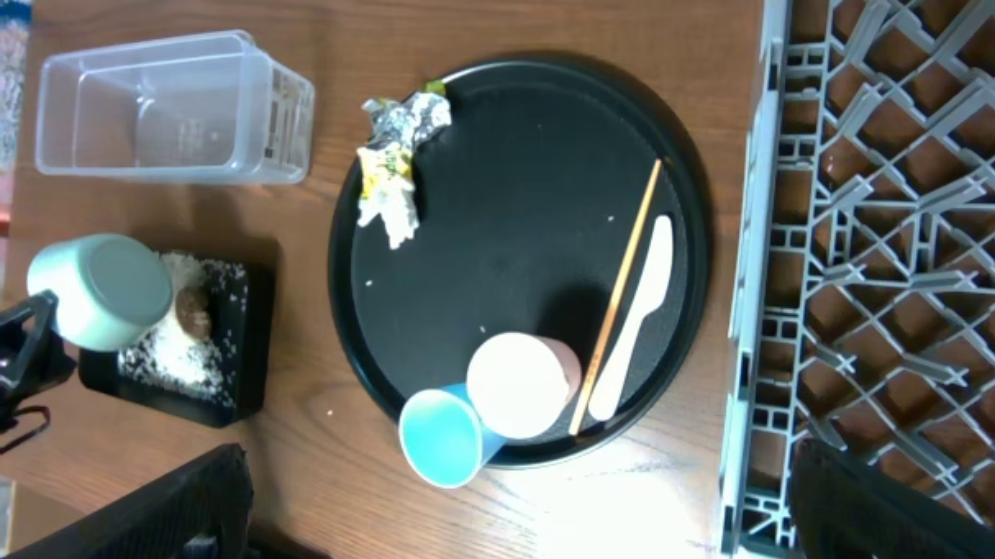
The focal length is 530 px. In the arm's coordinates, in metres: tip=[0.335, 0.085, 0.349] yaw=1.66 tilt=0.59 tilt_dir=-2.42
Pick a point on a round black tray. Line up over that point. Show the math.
Round black tray: pixel (530, 172)
Going straight down, the gripper lands at: (682, 354)
Gap right in the image ≈ -0.132 m
Gap up in the image ≈ 0.157 m
Image right, in the arm's axes = (cos(yaw), sin(yaw)) = (cos(1.66), sin(1.66)) = (-0.089, 0.996)
Image up, in the arm's axes = (-sin(yaw), cos(yaw)) = (-0.996, -0.089)
Move = gap right × image right + gap up × image up = -0.132 × (-0.089, 0.996) + 0.157 × (-0.996, -0.089) = (-0.145, -0.145) m
New position = tip + move = (0.335, 0.085) + (-0.145, -0.145) = (0.190, -0.060) m
Length of the move = √((-0.145)² + (-0.145)²) = 0.205 m
Already lined up (within 0.02 m)? 0.205 ≥ 0.02, so no
